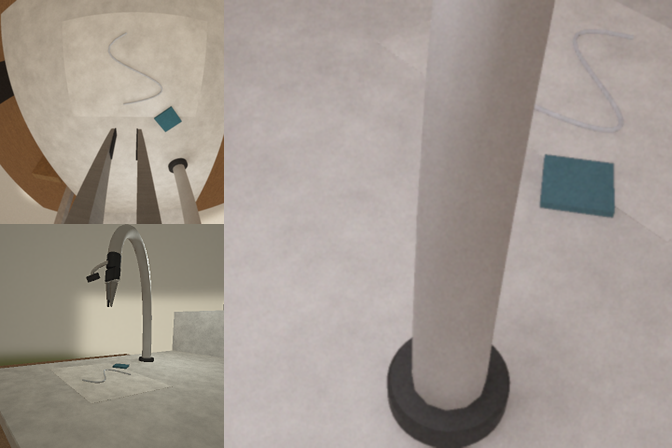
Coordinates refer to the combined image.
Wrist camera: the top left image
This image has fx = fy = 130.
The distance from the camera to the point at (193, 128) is 16.0 in.
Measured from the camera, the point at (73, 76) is 15.5 in away.
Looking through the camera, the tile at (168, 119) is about 15.6 in away.
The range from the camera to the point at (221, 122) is 14.6 in.
